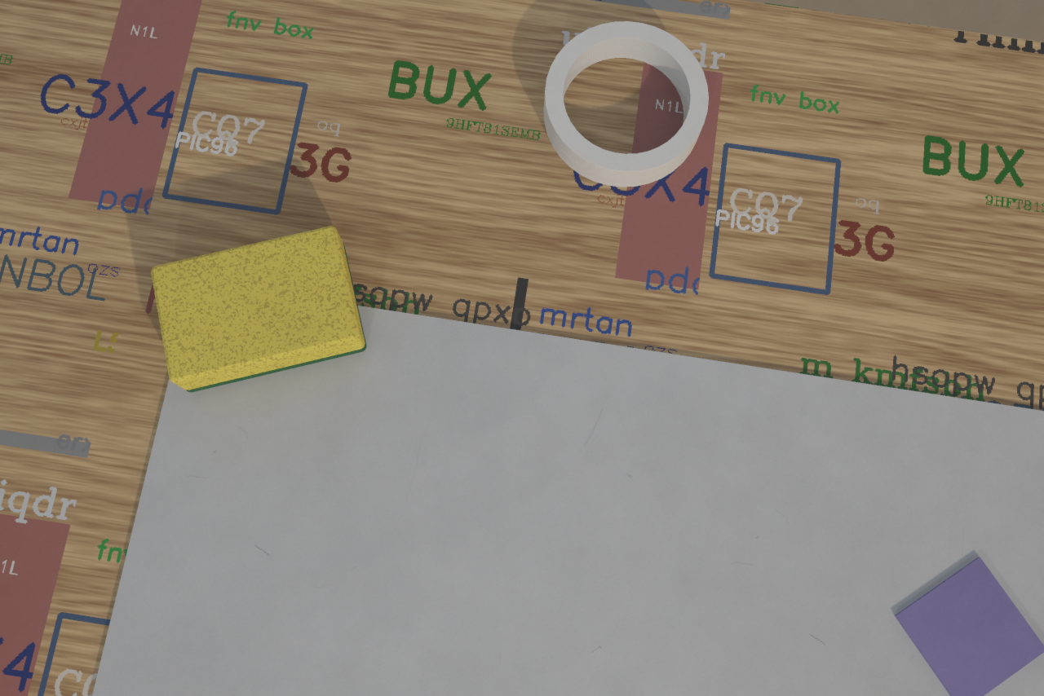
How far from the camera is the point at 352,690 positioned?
0.539 metres

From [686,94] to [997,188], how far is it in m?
0.199

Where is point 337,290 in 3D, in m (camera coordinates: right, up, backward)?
(-0.103, 0.032, -0.558)

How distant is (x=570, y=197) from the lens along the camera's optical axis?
0.609m

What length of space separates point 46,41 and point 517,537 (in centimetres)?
42.5

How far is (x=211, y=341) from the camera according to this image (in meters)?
0.551

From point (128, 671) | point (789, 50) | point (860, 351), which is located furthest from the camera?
point (789, 50)

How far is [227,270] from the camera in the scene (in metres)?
0.560

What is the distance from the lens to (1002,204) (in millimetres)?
611

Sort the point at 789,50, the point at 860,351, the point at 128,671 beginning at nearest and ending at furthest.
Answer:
the point at 128,671
the point at 860,351
the point at 789,50

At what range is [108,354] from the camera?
22.97 inches

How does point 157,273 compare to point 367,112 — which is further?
point 367,112

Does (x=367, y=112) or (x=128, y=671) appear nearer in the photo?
(x=128, y=671)

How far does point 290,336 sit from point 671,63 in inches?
11.08

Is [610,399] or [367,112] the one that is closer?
[610,399]

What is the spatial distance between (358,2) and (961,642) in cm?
51.9

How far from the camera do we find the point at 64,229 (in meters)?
0.601

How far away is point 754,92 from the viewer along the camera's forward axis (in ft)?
2.056

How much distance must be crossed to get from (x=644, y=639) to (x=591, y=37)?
35.2cm

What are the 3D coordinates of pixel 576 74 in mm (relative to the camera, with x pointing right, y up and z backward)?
(34, 170, -626)

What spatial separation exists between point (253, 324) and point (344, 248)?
74mm

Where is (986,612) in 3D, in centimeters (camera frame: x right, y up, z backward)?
(25.4, -14.5, -55.0)

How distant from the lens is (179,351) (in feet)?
1.802
